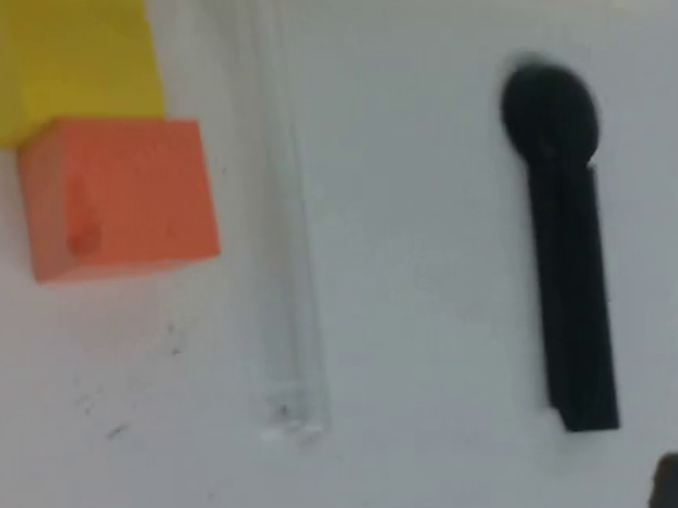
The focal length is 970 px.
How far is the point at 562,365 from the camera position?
295 mm

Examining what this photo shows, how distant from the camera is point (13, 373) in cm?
22.6

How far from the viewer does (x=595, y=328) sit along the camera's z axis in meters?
0.302

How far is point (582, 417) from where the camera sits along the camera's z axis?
0.970 ft

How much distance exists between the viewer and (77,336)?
234mm

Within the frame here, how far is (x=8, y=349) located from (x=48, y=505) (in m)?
0.037

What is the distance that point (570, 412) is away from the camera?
11.58 inches

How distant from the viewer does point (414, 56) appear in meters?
0.294

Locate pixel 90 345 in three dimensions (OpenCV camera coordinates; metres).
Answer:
(-0.059, 0.022, 0.235)

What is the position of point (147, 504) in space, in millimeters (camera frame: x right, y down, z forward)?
(-46, 60, 233)

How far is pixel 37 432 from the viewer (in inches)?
8.87

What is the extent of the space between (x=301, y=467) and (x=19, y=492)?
70 millimetres

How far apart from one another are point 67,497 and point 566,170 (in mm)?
180

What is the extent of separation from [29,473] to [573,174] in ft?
0.609

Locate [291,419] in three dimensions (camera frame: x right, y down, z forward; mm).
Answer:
(-12, 44, 254)

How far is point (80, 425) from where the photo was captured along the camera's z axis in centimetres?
23.0
